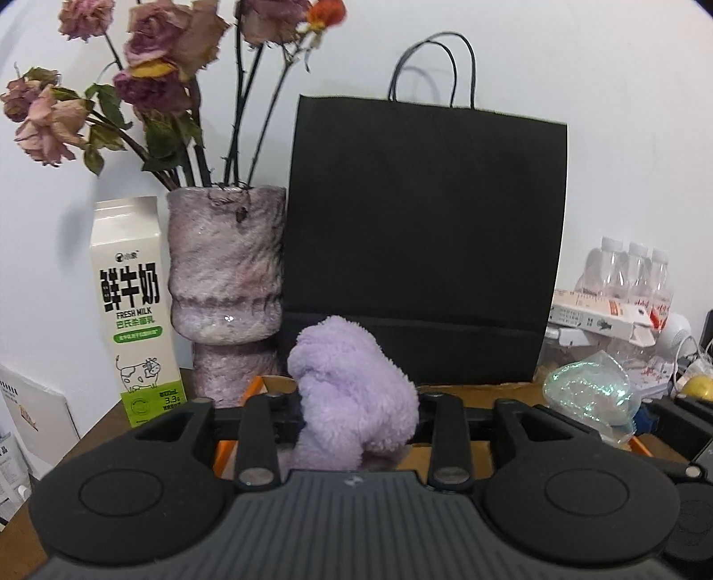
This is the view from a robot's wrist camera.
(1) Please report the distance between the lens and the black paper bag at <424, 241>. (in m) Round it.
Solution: 0.28 meters.
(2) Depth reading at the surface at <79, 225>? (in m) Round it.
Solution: 0.40 meters.
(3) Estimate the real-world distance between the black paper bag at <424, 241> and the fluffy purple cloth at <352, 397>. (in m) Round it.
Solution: 0.21 meters.
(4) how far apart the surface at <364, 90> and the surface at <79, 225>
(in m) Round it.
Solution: 0.49 meters.
